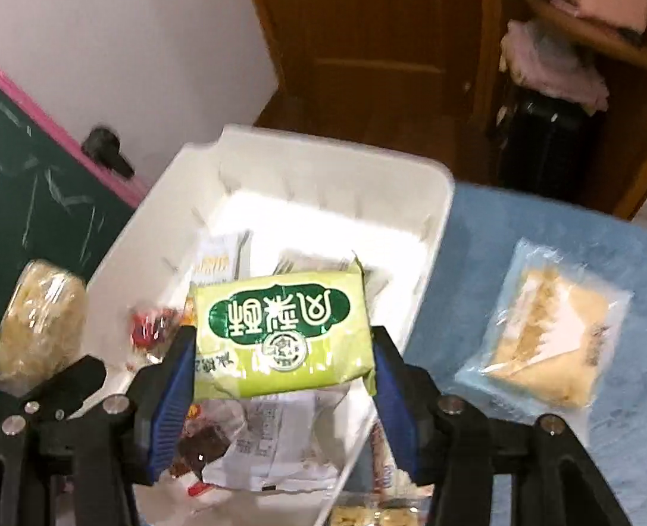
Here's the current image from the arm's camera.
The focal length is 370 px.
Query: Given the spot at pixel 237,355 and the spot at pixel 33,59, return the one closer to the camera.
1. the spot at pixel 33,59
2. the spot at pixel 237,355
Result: 2
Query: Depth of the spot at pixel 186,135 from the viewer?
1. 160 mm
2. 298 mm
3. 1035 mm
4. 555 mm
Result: 3
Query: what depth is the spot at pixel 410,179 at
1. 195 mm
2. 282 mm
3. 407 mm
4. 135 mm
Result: 2
